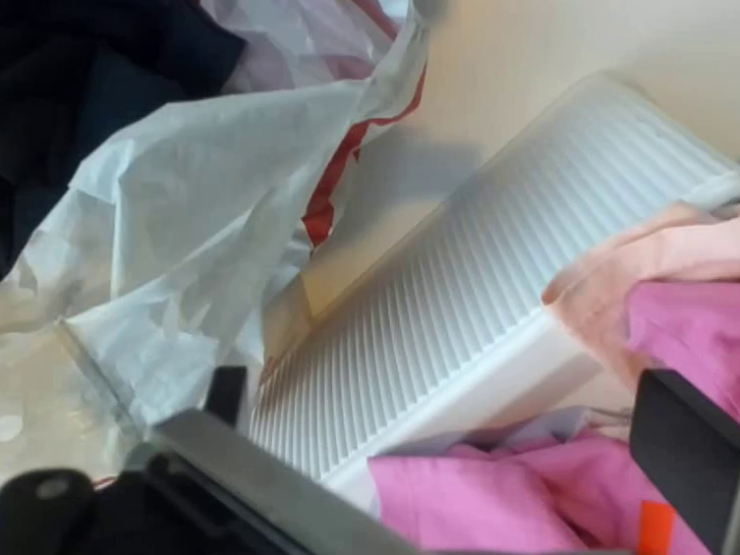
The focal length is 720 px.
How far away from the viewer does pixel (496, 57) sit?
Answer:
around 41.5 cm
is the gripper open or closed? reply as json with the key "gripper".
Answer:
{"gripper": "open"}
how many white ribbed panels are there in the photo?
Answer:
there is one white ribbed panel.
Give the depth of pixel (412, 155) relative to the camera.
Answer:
around 43.8 cm
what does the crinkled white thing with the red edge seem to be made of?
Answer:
thin plastic
